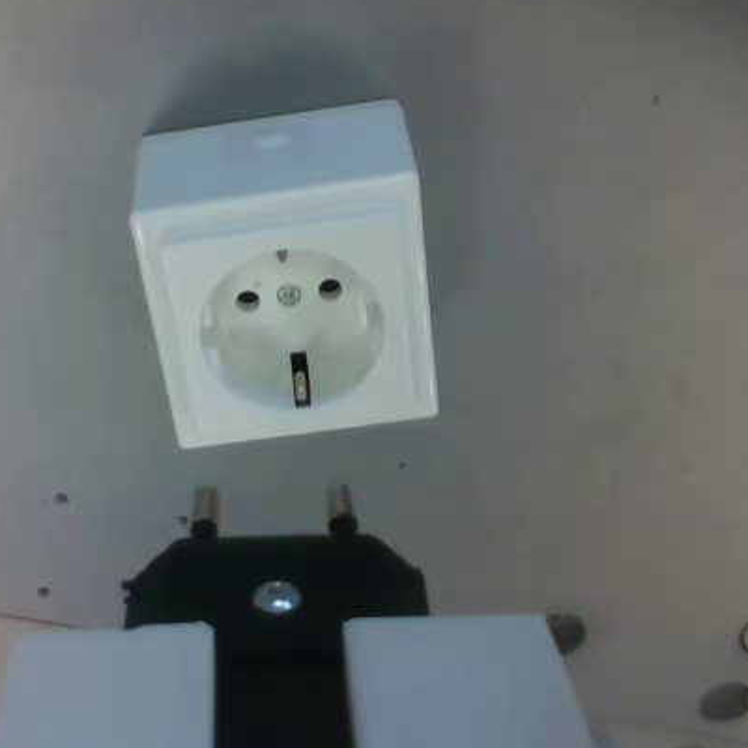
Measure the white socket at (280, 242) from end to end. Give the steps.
True size ≈ 7.4 cm
Edge pixels: (263, 120), (307, 431)
Size in pixels = √((307 - 263)² + (431 - 120)²) = 314 px
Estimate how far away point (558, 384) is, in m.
0.310
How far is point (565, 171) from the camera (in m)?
0.280
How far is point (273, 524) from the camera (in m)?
0.333
